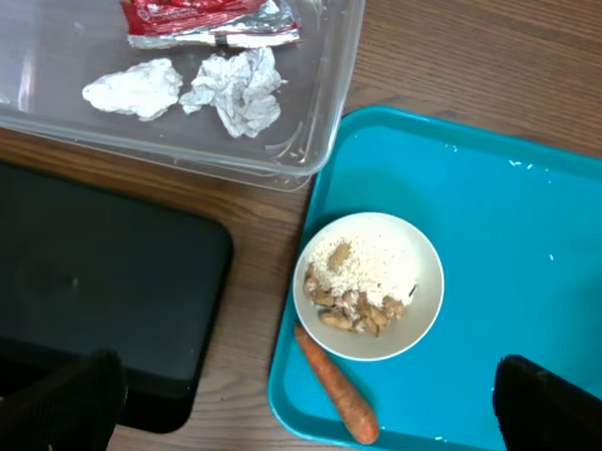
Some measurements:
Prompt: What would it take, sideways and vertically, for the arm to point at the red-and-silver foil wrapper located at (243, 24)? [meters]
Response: Left: 0.050 m, up: 0.075 m

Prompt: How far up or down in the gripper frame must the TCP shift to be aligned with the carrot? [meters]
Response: Down: 0.227 m

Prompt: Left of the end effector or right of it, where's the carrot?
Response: Right

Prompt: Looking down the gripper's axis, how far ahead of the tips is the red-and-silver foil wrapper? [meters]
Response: 0.268 m

